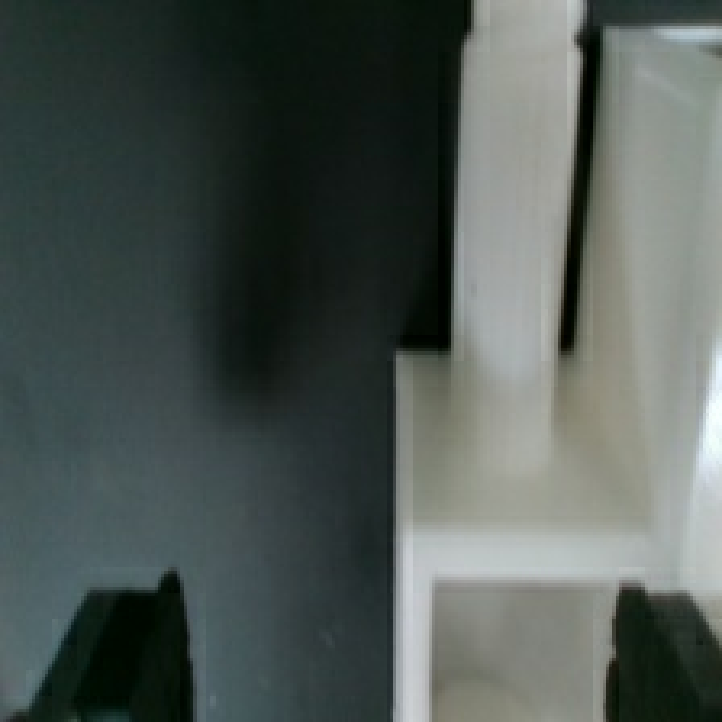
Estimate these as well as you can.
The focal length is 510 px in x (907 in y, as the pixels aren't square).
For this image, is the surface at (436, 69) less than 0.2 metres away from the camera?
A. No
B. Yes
B
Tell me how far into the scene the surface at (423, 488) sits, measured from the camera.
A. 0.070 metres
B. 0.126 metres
A
